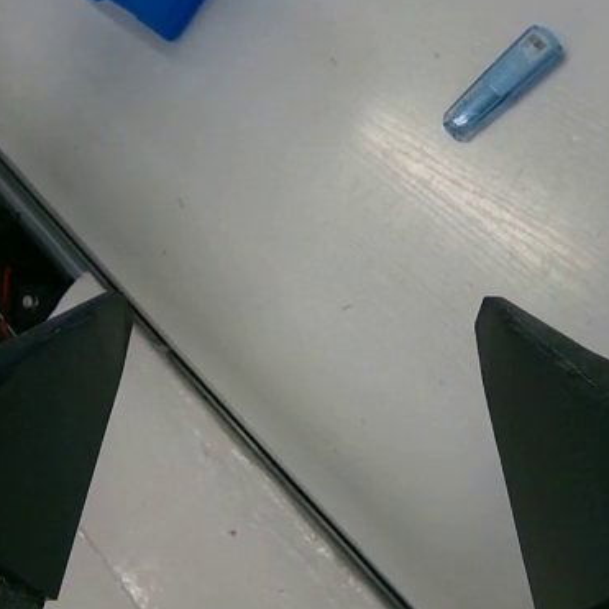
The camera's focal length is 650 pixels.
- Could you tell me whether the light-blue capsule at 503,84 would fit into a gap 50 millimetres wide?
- Yes.
